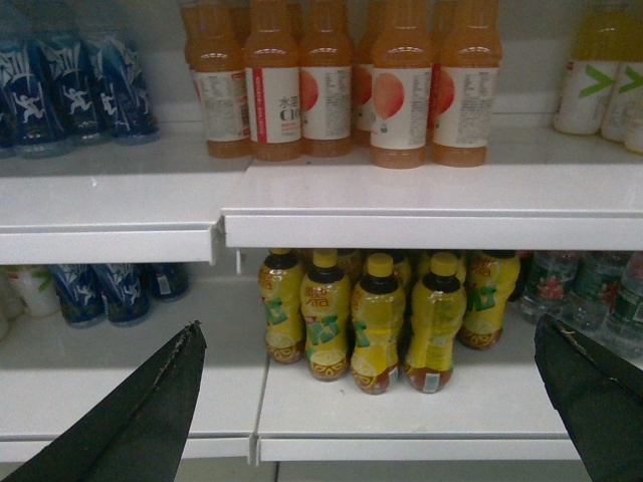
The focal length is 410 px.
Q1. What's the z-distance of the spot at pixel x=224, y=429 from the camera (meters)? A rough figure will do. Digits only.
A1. 0.52

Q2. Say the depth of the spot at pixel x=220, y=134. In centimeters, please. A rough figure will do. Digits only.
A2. 52

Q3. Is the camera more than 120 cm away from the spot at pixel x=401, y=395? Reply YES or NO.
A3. NO

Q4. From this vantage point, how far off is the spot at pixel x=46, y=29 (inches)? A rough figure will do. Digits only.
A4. 21

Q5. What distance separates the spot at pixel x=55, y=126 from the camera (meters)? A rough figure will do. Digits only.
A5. 0.55

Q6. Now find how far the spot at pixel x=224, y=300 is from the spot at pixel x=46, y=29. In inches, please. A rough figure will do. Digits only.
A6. 19

